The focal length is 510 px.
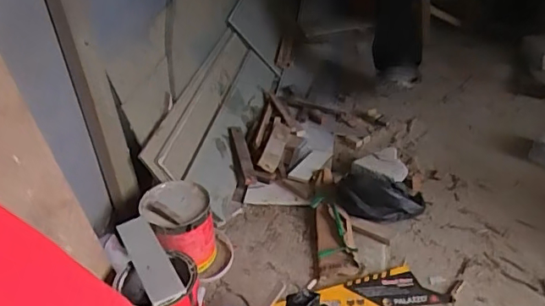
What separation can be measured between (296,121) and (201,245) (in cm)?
67.5

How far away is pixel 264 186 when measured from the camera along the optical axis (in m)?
1.386

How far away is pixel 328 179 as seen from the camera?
1345 mm

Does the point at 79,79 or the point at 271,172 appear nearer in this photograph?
the point at 79,79

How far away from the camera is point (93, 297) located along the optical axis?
307 mm

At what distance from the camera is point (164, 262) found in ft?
3.151

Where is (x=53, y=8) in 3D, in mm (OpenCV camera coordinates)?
(-404, -268, 945)

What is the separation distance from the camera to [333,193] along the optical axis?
4.184 feet

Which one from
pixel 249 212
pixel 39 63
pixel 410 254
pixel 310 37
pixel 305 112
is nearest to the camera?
pixel 39 63

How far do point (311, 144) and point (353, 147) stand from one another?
0.404 ft

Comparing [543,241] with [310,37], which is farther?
[310,37]

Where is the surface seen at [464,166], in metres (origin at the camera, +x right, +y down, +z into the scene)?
(0.528, 0.036, 1.410)

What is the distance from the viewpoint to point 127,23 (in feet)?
4.290

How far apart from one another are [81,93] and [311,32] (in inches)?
49.02

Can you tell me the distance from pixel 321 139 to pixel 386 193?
0.404 meters

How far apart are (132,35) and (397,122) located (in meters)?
0.858

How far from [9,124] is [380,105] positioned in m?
1.207

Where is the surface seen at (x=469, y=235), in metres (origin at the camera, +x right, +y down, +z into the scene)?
(0.453, 0.190, 1.178)

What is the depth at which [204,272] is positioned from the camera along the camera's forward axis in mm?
1146

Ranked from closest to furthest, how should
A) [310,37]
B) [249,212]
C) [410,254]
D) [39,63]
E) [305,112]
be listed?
[39,63] → [410,254] → [249,212] → [305,112] → [310,37]

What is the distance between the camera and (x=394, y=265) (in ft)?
3.596

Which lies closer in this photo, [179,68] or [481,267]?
[481,267]

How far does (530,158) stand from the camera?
1407 mm
